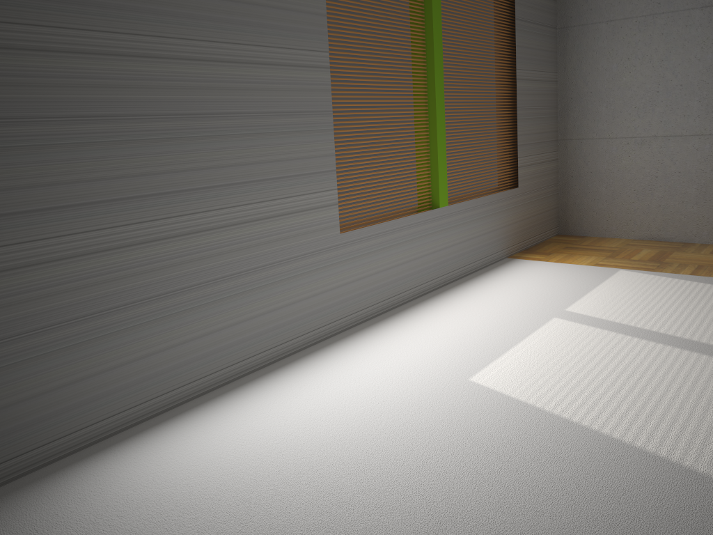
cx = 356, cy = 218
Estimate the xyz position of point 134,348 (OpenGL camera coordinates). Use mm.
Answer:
(-1052, -618, -2919)

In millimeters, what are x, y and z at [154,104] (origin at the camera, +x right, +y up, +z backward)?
(-964, 545, -2944)

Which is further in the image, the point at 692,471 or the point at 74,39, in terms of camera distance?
the point at 74,39

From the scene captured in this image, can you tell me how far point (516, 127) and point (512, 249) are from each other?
139 centimetres

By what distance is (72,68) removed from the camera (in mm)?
2625

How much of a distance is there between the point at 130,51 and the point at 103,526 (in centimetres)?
198

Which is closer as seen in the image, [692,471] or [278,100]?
[692,471]

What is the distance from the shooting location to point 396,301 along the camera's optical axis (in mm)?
4612

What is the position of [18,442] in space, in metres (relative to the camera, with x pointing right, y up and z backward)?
(-1.39, -0.92, -2.52)

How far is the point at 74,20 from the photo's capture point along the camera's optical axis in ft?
8.61

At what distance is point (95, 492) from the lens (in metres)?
2.40

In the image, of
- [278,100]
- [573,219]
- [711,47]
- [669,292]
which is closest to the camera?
[278,100]

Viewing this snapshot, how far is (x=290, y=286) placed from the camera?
3.72 m

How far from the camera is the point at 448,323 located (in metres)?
4.19

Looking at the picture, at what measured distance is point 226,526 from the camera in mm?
2143

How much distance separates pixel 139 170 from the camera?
290cm

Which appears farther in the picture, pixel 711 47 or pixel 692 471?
pixel 711 47

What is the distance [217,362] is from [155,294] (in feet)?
1.85

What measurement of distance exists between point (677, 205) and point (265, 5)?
4.87m

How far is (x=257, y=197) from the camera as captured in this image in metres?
3.48

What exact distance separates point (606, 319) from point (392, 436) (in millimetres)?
2062

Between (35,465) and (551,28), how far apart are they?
6187 millimetres

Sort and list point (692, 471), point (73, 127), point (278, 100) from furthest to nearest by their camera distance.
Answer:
point (278, 100)
point (73, 127)
point (692, 471)
